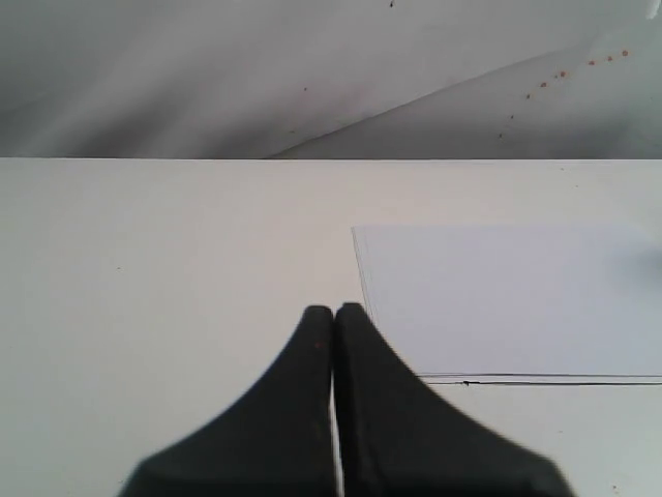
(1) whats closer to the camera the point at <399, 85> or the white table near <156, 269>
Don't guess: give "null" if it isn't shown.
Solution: The white table near <156, 269>
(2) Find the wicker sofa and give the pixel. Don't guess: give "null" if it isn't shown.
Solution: null
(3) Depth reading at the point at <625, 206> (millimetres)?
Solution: About 595 millimetres
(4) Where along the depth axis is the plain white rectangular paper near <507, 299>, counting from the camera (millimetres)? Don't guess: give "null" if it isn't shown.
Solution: About 454 millimetres
